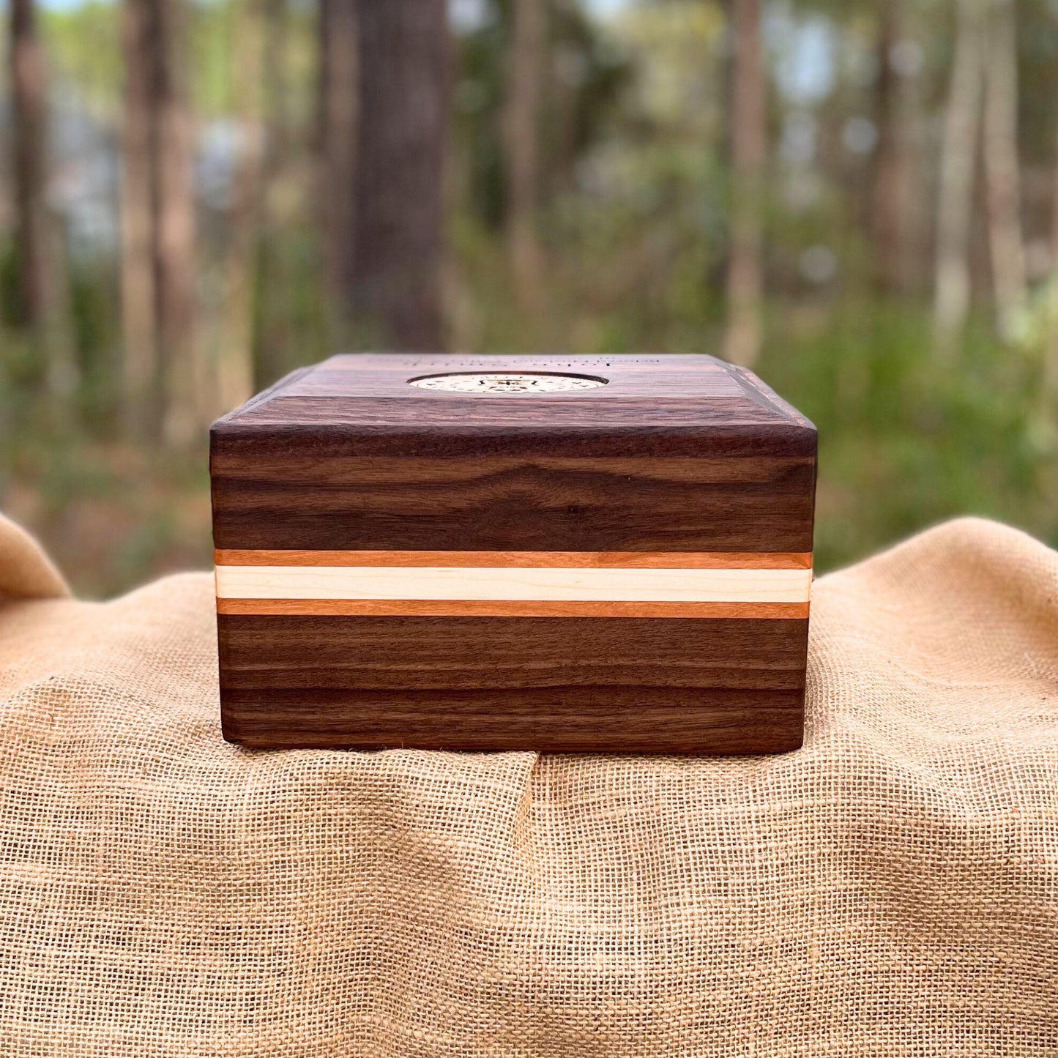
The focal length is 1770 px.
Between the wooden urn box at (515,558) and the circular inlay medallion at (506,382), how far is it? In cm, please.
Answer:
Best guess: 11.0 cm.
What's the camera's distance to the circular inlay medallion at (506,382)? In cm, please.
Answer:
I'd say 71.0 cm.
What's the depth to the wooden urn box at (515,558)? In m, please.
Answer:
About 0.624 m from the camera.
